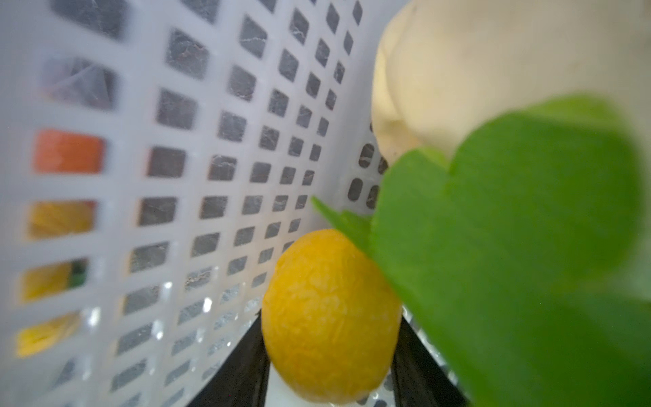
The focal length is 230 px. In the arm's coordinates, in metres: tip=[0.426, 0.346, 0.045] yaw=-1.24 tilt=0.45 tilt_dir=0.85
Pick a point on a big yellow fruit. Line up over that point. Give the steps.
Big yellow fruit: at (331, 303)
Going straight down, the gripper lands at: (326, 326)
Offset right in the image ≈ 0.007 m
Offset up in the image ≈ 0.025 m
Image right, in the arm's axes = (cos(yaw), sin(yaw)) = (cos(-1.24), sin(-1.24)) = (0.325, -0.946)
Image up, in the arm's axes = (-sin(yaw), cos(yaw)) = (0.946, 0.325)
Move = offset right × image right + offset up × image up = 0.007 × (0.325, -0.946) + 0.025 × (0.946, 0.325) = (0.026, 0.002) m
Target = tip + move = (0.426, 0.346) + (0.026, 0.002) = (0.452, 0.348) m
Length of the move = √(0.026² + 0.002²) = 0.026 m
Lined up to begin with (within 0.02 m)? 0.026 ≥ 0.02, so no
